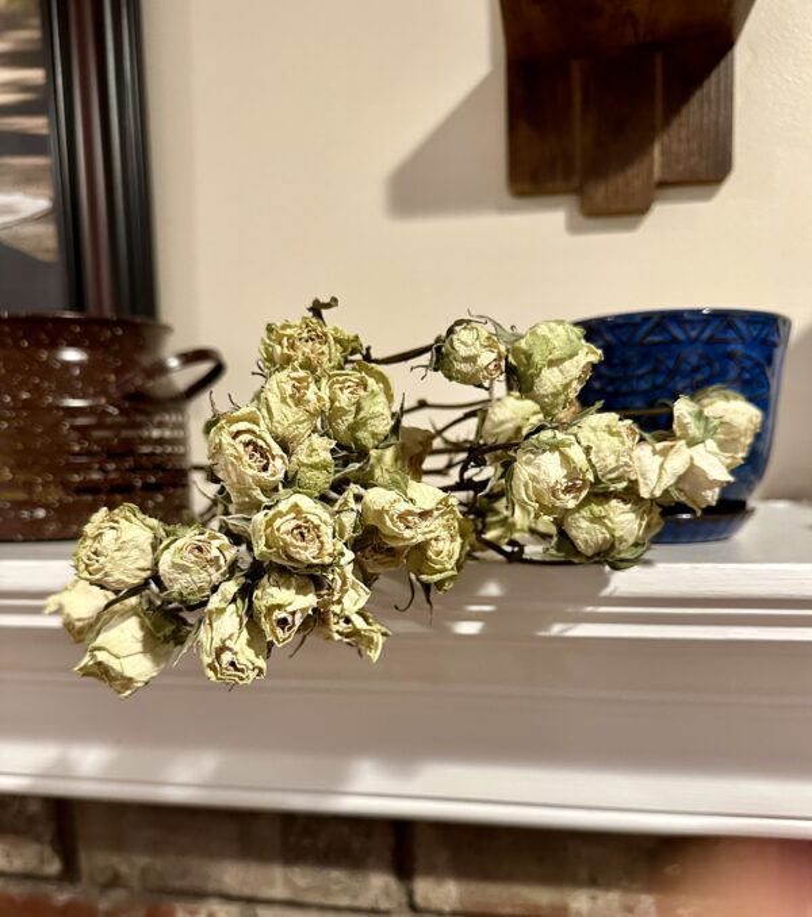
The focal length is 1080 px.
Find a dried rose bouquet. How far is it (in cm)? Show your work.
Position in the image: (376, 495)
Opposite edges: (46, 609), (734, 392)
Size in the image = √((734 - 46)² + (609 - 392)²) = 721 px
Physical size ≈ 38.7 cm
Distance from the camera = focal length × physical size / size in the image = 1080 × 38.7 / 721 = 58.0 cm
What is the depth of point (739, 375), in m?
0.678
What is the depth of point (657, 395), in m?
0.679
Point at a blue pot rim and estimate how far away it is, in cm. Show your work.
Position in the image: (689, 314)
Opposite edges: (575, 322), (786, 317)
Size in the image = √((786 - 575)² + (322 - 317)²) = 211 px
Physical size ≈ 13.5 cm
Distance from the camera = focal length × physical size / size in the image = 1080 × 13.5 / 211 = 69.1 cm
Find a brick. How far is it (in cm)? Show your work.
Position in the image: (179, 848)
Opposite edges: (79, 837), (279, 859)
Size in the image = √((279 - 79)² + (859 - 837)²) = 201 px
Physical size ≈ 14.9 cm
Distance from the camera = focal length × physical size / size in the image = 1080 × 14.9 / 201 = 80.1 cm
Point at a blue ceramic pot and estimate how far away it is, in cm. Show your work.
Position in the image: (689, 368)
Opposite edges: (586, 336), (778, 387)
Size in the image = √((778 - 586)² + (387 - 336)²) = 199 px
Physical size ≈ 12.4 cm
Distance from the camera = focal length × physical size / size in the image = 1080 × 12.4 / 199 = 67.3 cm
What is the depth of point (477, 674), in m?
0.685
